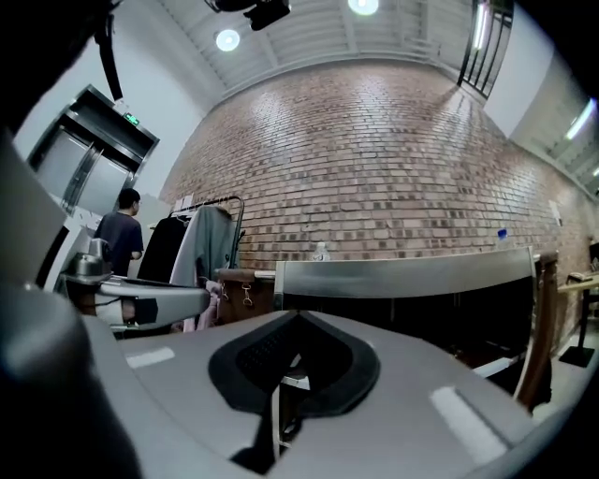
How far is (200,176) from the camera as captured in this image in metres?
1.479

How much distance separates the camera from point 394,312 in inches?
20.70

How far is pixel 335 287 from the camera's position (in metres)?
0.285

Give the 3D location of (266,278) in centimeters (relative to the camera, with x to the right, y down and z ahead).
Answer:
(-9.4, 10.6, 36.8)

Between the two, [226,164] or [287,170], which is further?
[226,164]

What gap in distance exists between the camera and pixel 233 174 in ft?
4.107

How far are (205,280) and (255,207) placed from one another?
64.9cm

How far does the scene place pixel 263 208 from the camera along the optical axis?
1.013 meters

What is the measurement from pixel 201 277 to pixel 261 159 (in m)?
1.120

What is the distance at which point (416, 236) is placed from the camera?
0.664 metres

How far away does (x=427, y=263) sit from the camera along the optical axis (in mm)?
229

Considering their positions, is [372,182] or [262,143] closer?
[372,182]

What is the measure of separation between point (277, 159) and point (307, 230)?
0.735 meters

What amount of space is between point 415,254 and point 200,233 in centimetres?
109.2

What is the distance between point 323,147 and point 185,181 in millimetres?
1905

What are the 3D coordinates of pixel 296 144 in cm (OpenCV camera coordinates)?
(-4.3, -84.4, 112.1)

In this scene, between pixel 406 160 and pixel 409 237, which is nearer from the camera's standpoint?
pixel 409 237

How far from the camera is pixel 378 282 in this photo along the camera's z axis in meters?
0.257

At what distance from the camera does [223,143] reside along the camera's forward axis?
5.125ft

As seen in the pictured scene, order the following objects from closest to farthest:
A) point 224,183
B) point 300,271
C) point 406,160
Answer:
1. point 300,271
2. point 406,160
3. point 224,183

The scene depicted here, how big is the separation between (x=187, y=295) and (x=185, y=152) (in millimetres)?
3353

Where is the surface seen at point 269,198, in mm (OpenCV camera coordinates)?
(-240, -302, 1023)

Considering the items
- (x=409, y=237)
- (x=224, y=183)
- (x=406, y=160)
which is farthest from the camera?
(x=224, y=183)
